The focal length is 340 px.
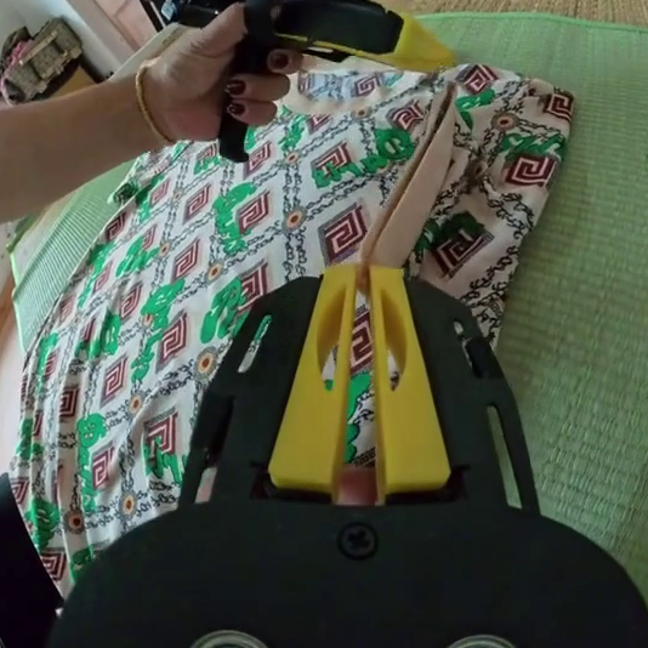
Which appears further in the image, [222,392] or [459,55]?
[459,55]

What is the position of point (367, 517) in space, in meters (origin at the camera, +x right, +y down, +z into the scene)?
(0.006, 0.032, 0.052)

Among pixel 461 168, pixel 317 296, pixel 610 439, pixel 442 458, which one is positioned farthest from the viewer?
pixel 461 168

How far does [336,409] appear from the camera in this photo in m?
0.075

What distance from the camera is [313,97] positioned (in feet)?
1.183

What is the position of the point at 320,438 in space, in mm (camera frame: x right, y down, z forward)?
(-1, 24, 70)

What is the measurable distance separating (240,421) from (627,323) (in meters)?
0.202

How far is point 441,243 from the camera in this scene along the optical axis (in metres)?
0.212

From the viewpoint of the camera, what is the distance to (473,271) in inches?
7.65

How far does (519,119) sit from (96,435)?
0.483 metres

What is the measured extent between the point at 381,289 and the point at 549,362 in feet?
0.409

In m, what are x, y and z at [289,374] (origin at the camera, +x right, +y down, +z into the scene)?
(-0.008, 0.012, 0.082)

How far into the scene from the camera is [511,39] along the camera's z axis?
25.5 centimetres

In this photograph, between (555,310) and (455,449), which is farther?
(555,310)

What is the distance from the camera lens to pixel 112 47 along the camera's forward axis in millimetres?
1487

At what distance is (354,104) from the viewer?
0.318m

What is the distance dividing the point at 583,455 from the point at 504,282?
10.8cm

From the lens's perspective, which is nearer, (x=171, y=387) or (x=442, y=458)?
(x=442, y=458)

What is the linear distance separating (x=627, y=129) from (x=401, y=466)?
0.302 metres

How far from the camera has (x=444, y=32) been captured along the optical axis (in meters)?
0.306

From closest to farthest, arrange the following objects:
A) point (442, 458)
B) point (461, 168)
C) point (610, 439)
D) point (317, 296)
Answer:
point (442, 458), point (317, 296), point (610, 439), point (461, 168)

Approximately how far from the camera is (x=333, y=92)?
0.347 m
